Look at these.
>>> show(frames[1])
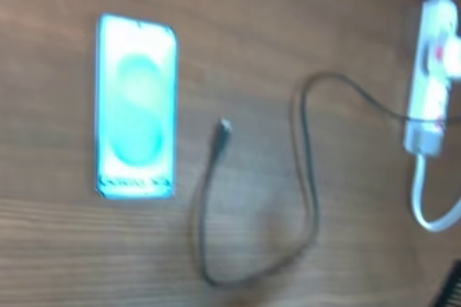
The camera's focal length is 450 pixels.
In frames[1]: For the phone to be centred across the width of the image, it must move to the right.
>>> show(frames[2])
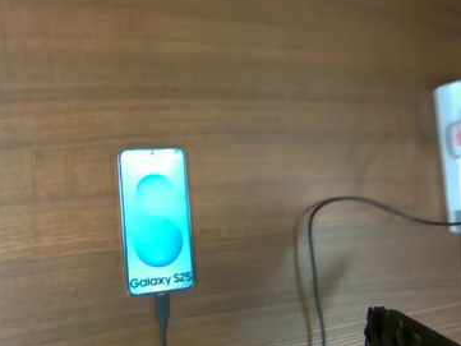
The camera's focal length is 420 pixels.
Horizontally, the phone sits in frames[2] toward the left.
